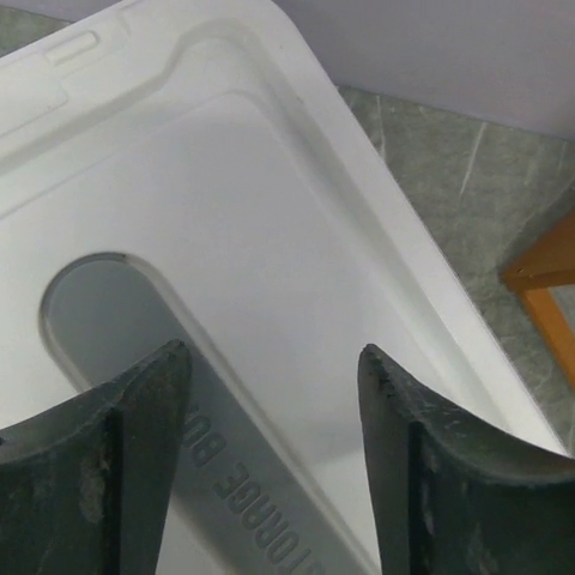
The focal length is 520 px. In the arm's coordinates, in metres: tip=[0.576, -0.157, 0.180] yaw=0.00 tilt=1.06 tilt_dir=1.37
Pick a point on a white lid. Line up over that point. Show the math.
White lid: pixel (155, 140)
Where the gripper would land: (263, 352)
Offset right in the image ~ -0.035 m
Offset up in the image ~ 0.062 m
Image right, in the arm's axes = (cos(yaw), sin(yaw)) = (cos(0.00), sin(0.00)) = (1.000, 0.000)
Image up, in the arm's axes = (-sin(yaw), cos(yaw)) = (0.000, 1.000)
Move = offset right * image right + offset up * image up = -0.035 * (1.000, 0.000) + 0.062 * (0.000, 1.000) = (-0.035, 0.062) m
Target = tip + move = (0.576, -0.157) + (-0.035, 0.062) = (0.541, -0.095) m
Length of the move = sqrt((-0.035)**2 + 0.062**2) = 0.071 m
Lined up before the move (within 0.02 m)? 0.071 >= 0.02, so no
